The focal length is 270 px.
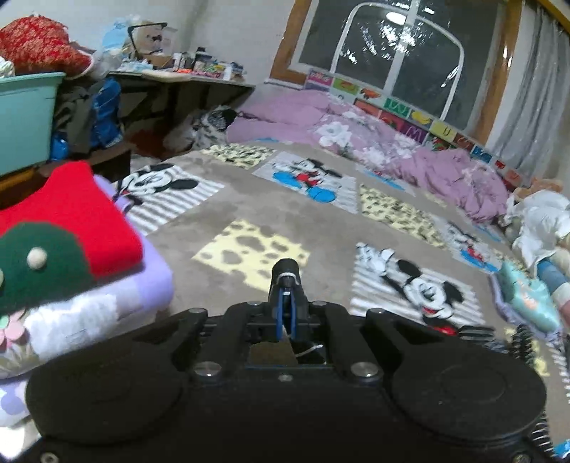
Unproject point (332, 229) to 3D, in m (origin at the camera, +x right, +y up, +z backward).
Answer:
(0.093, -0.001, -0.536)

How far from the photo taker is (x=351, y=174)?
3.289ft

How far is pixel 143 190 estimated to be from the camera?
0.445 metres

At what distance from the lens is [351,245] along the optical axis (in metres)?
0.506

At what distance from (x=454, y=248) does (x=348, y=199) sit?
0.358 m

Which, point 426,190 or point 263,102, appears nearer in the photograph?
point 426,190

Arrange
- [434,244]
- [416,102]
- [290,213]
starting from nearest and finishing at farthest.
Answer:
1. [290,213]
2. [434,244]
3. [416,102]

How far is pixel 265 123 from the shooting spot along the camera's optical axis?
136.8cm

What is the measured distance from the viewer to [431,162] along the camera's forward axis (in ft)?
4.394

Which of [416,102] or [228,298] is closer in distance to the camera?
[228,298]

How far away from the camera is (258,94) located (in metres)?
1.638

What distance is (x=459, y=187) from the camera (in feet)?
4.180

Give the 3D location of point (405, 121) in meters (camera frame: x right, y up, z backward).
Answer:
(0.765, 0.690, -1.483)

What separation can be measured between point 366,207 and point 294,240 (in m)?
0.359

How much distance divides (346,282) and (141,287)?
302 millimetres

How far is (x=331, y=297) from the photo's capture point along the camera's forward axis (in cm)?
35.3

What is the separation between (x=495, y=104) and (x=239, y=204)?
6.275 ft

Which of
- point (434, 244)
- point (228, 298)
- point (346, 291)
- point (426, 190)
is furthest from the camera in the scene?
point (426, 190)

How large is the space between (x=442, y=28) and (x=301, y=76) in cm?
108.2

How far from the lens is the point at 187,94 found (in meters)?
1.700

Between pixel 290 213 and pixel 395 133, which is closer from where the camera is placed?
pixel 290 213

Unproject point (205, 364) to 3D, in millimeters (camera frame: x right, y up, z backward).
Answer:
(-21, -35, -61)

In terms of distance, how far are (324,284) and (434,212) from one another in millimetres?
798
